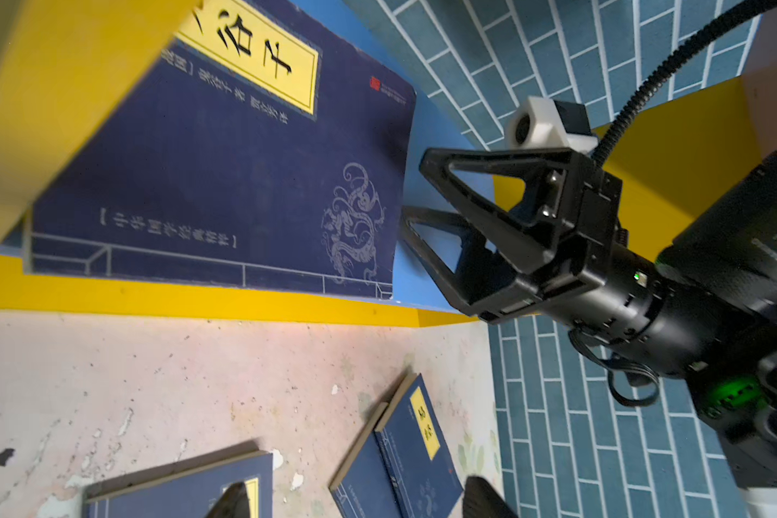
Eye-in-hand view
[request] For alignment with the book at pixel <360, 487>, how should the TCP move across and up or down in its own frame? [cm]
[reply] Right by 0.9 centimeters, down by 27.7 centimeters
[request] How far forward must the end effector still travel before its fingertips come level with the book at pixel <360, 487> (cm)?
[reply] 20.3 centimeters
